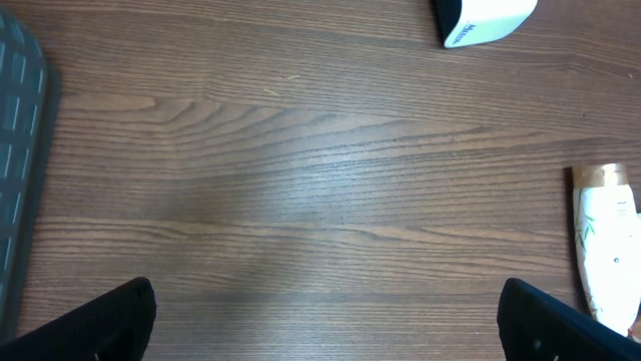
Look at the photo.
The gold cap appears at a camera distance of 35.5 cm.
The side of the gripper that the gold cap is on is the right.
